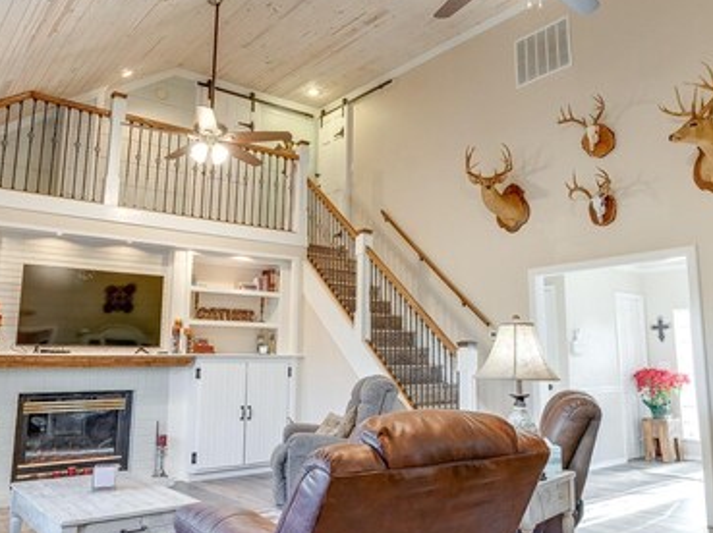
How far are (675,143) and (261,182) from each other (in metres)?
5.15

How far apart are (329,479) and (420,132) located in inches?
257

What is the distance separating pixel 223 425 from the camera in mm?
6816

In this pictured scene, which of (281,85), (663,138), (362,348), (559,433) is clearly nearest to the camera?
(559,433)

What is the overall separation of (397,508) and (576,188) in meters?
4.57

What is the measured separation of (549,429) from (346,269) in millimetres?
4626

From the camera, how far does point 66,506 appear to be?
11.6 feet

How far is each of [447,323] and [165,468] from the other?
3.44m

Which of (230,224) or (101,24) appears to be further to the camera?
(230,224)

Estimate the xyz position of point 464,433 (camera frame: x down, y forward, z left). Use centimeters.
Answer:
(57, 210, -37)

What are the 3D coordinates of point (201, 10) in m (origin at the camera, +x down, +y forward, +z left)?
(-2.76, 6.70, 1.64)

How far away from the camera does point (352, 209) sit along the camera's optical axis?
8914 millimetres

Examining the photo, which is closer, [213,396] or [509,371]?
[509,371]

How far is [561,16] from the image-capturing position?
6145mm

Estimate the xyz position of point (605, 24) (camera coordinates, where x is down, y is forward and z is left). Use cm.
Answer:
(-231, 572, -238)

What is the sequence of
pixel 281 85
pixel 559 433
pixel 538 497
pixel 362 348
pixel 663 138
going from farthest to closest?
pixel 281 85 → pixel 362 348 → pixel 663 138 → pixel 559 433 → pixel 538 497

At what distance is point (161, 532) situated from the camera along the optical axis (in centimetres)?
345

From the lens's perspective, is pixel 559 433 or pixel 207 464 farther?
pixel 207 464

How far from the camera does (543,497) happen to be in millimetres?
3015

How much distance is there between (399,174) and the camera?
8.10 metres

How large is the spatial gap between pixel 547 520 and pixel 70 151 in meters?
6.85

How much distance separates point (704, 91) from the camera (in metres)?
4.88

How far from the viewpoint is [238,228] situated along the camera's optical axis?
24.2 ft
